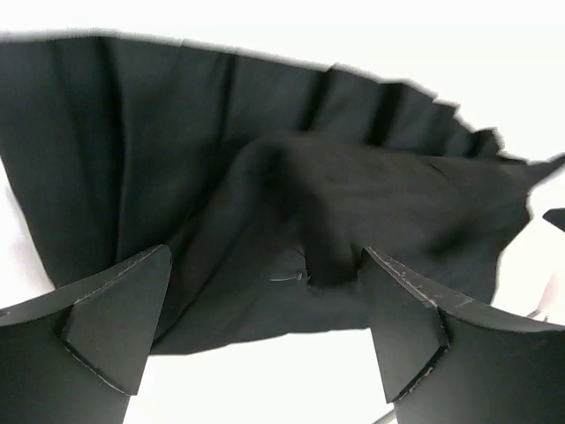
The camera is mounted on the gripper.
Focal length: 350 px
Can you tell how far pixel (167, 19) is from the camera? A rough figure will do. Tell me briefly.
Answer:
Pixel (167, 19) sits 15 cm from the camera.
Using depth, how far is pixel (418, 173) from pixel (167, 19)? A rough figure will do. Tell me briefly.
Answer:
As the crow flies, pixel (418, 173) to pixel (167, 19) is 19 cm.
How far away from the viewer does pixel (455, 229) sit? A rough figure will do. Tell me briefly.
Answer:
Measured from the camera, pixel (455, 229) is 29 cm away.
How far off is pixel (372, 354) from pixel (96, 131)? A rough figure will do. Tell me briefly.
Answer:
The real-world distance between pixel (96, 131) and pixel (372, 354) is approximately 34 cm.
